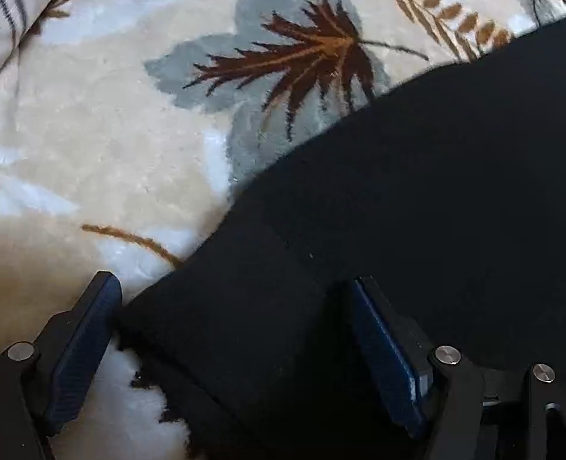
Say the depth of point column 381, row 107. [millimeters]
about 151 millimeters
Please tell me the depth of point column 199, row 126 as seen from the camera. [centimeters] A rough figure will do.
about 15 centimeters
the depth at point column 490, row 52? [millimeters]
about 188 millimeters
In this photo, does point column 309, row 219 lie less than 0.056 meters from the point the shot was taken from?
no
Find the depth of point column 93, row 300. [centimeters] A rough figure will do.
about 9 centimeters
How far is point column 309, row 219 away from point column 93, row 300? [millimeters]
about 71 millimeters
